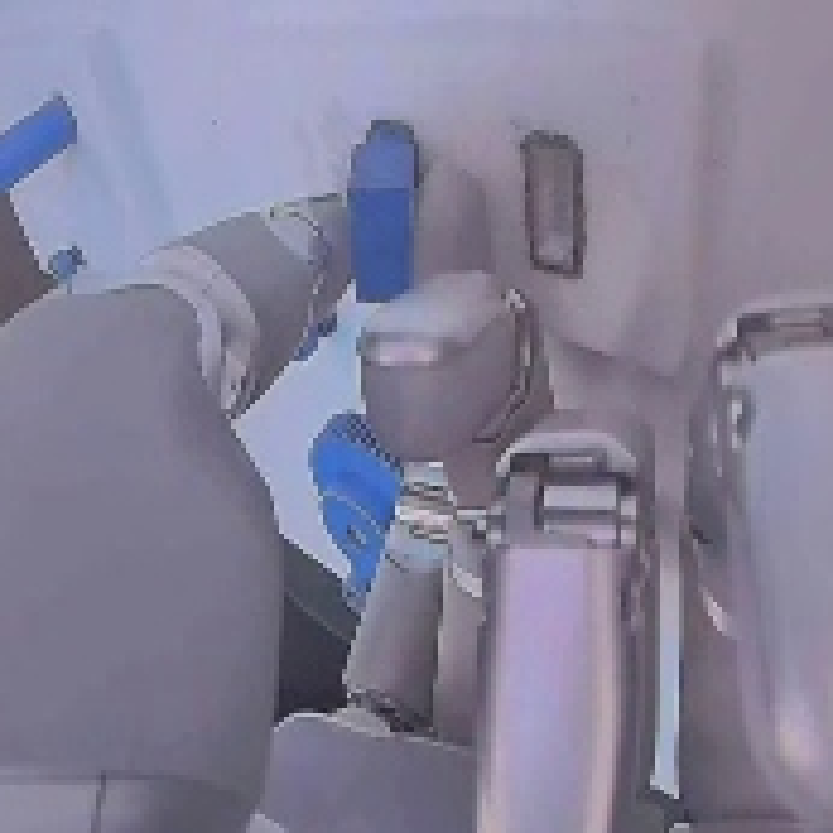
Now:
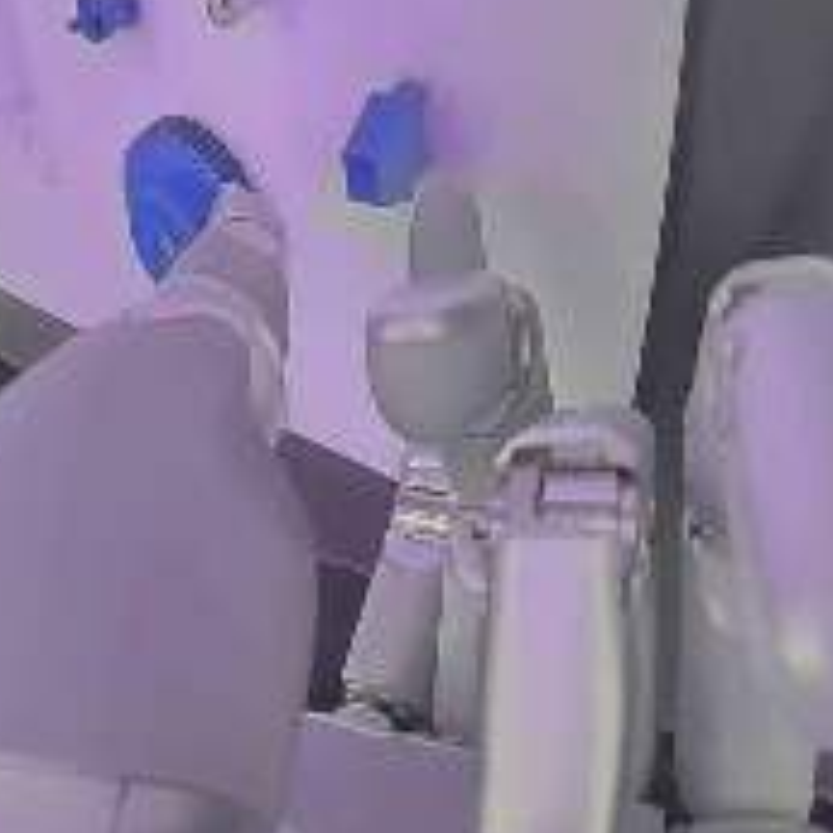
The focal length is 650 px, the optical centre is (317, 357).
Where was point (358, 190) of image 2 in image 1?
hidden
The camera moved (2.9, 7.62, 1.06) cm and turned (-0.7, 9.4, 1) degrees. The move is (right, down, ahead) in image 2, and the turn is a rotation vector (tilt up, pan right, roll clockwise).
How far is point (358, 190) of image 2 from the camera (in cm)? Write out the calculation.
Same point in image 1: hidden, so can't triangulate
Estimated depth: about 14.7 cm
